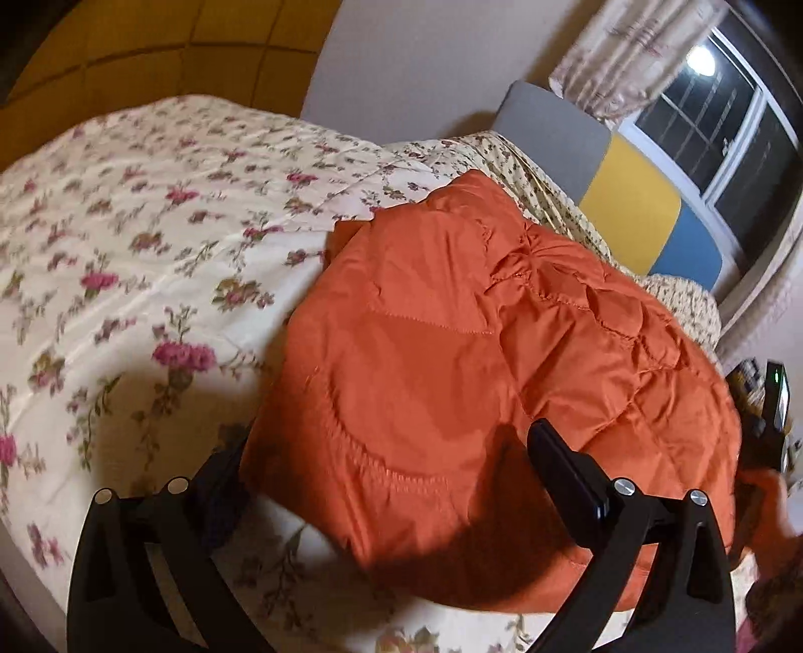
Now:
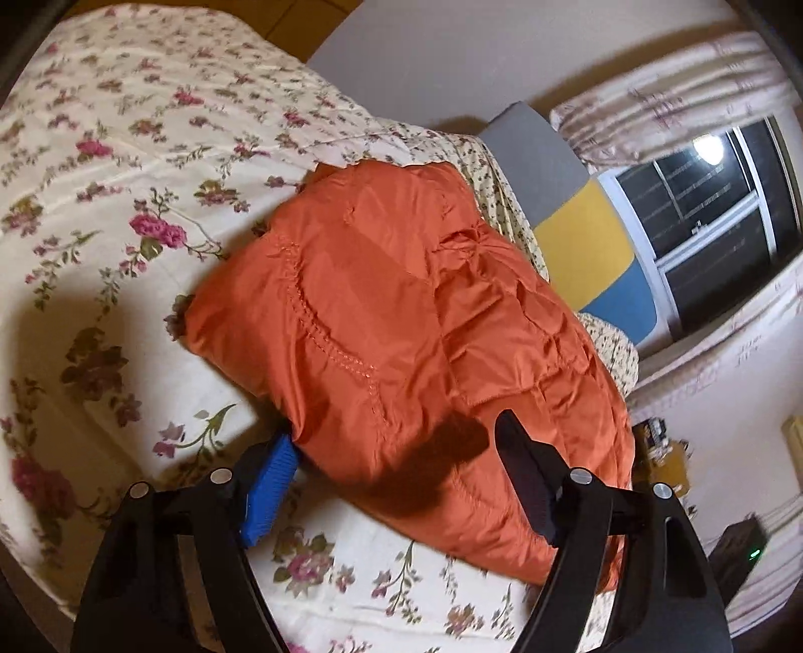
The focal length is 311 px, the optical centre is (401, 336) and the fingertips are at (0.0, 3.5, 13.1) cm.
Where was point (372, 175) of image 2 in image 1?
[391, 234]
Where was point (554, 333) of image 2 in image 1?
[638, 333]
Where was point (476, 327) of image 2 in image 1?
[553, 369]
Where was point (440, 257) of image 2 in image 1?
[495, 296]
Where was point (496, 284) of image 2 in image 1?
[564, 305]
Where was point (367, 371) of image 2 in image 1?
[435, 486]
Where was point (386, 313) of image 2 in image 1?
[446, 400]
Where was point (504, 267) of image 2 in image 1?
[567, 275]
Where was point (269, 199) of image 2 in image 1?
[293, 281]
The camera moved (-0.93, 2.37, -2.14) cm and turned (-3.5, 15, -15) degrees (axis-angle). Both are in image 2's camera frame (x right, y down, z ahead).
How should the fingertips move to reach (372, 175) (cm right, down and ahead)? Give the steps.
Match in image 1: (391, 234)
Lens distortion: too large to triangulate
Estimated depth ≈ 15.3 cm
Right of the camera ≈ -1.6 cm
Down from the camera ≈ -8.8 cm
Offset = (right, down, depth) - fingertips = (-1.6, -8.8, 15.3) - (0.0, 3.5, 13.1) = (-1.6, -12.3, 2.2) cm
If I closed now, would that point be between the fingertips? no
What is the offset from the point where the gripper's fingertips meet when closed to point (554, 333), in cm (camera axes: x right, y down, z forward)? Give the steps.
Match in image 1: (638, 333)
Lens distortion: too large to triangulate
Estimated depth ≈ 20.3 cm
Right of the camera ≈ 10.9 cm
Down from the camera ≈ -0.2 cm
Offset = (right, down, depth) - fingertips = (10.9, -0.2, 20.3) - (0.0, 3.5, 13.1) = (10.9, -3.7, 7.2) cm
If I closed now, would that point be between the fingertips? no
